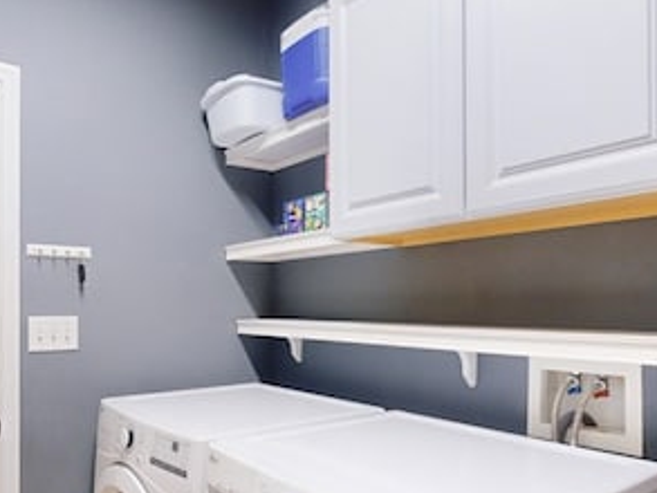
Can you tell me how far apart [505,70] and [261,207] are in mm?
1329

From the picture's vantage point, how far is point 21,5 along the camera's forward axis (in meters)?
1.80

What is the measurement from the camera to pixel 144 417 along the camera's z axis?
1.49 meters

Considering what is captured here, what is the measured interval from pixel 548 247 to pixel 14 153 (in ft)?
5.21

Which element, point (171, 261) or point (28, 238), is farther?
point (171, 261)

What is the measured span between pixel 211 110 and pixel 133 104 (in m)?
0.29

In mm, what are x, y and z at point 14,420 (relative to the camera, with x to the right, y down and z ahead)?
(-1010, 556, 1627)

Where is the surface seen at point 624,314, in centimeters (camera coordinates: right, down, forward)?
(65, 17, 139)

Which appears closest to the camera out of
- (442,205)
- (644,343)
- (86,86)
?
(644,343)

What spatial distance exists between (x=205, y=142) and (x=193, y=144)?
51 mm

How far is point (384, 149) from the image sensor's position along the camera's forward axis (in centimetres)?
146

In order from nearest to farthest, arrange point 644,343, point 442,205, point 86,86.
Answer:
point 644,343 → point 442,205 → point 86,86

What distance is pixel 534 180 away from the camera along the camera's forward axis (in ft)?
3.91

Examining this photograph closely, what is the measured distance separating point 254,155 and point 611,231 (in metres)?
1.26

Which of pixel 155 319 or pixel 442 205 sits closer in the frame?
pixel 442 205

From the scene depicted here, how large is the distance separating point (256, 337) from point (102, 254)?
0.74 metres

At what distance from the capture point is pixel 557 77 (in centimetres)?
117

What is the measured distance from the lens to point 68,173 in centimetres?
184

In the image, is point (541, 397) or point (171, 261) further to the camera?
point (171, 261)

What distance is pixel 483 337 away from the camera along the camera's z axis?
4.26 feet

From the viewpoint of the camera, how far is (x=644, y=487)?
1070mm

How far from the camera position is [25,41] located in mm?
1796

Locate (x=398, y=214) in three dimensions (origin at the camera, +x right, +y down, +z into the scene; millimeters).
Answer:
(154, -71, 1429)
